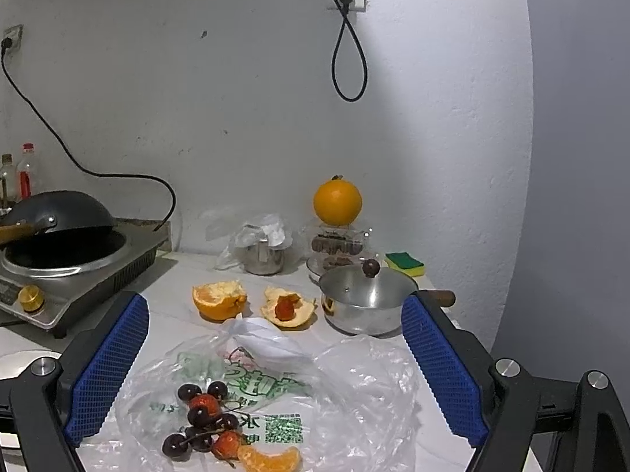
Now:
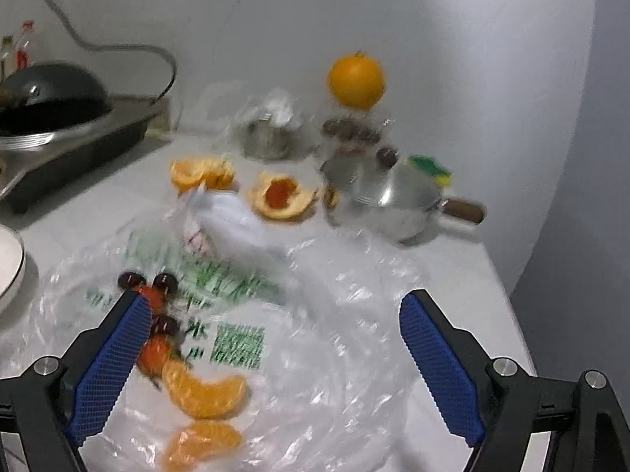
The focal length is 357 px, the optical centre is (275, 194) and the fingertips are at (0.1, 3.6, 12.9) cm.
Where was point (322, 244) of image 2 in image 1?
[337, 349]
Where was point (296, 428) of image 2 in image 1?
out of view
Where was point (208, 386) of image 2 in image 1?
[274, 458]
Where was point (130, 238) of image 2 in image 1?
[178, 358]
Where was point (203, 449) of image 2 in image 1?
out of view
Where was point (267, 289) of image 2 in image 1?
[296, 385]
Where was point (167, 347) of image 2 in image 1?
[238, 437]
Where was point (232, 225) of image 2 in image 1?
[266, 344]
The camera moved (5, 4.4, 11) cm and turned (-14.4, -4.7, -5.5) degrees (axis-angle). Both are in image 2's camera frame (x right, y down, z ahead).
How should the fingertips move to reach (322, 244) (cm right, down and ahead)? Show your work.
Match in image 1: (337, 349)
Lens distortion: too large to triangulate
Depth by eye ≈ 27.2 cm
Right of the camera = (x - centre x) * depth / focal length = (322 - 275) * 27.2 / 357 = 3.6 cm
Down from the camera = (y - centre y) * depth / focal length = (244 - 194) * 27.2 / 357 = 3.8 cm
From the fingertips = (right, down, depth) - fingertips = (3.6, 3.8, 27.2) - (0.1, 3.6, 12.9) = (3.5, 0.2, 14.3) cm
Would the fingertips close on that exact spot? no
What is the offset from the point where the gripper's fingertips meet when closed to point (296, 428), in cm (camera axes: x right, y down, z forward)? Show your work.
Match in image 1: out of view, so can't triangulate
Depth by eye ≈ 19.6 cm
Right of the camera ≈ 1.4 cm
Down from the camera ≈ 15.4 cm
From the fingertips = (right, down, depth) - fingertips = (1.4, 15.4, 19.6) - (0.1, 3.6, 12.9) = (1.3, 11.8, 6.7) cm
Would the fingertips close on that exact spot? no
